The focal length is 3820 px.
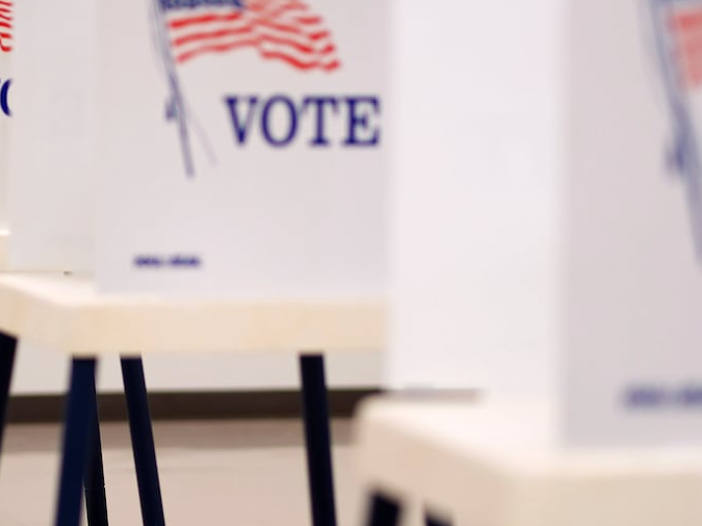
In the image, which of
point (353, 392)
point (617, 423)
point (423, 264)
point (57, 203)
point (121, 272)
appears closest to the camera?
point (617, 423)

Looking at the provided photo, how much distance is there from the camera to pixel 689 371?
2.26 meters

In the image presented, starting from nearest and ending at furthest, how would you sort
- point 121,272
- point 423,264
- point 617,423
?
point 617,423 < point 423,264 < point 121,272

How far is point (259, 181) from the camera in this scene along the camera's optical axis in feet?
11.4

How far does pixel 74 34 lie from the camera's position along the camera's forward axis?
4140 mm

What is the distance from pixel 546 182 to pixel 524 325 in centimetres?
12

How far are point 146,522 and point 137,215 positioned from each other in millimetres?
2104

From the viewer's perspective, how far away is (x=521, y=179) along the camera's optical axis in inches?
111

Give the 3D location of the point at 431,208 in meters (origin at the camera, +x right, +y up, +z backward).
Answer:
(0.06, 0.04, -2.77)

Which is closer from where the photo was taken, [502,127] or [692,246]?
[692,246]

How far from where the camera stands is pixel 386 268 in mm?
3519

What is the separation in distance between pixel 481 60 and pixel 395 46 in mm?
69

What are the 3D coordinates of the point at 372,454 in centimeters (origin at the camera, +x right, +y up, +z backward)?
(1, -13, -254)

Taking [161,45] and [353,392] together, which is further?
[353,392]

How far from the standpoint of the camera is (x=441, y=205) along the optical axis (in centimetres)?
278

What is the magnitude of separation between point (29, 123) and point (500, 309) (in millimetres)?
1394

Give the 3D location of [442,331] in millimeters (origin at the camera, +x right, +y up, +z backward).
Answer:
(66, -49, -2755)

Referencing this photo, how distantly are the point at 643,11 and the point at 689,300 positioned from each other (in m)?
0.17

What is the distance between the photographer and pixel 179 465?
11.3m

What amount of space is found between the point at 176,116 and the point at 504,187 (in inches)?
27.1

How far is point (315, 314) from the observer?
3357 millimetres

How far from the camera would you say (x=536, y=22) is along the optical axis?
2.84 m

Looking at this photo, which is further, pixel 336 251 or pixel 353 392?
pixel 353 392
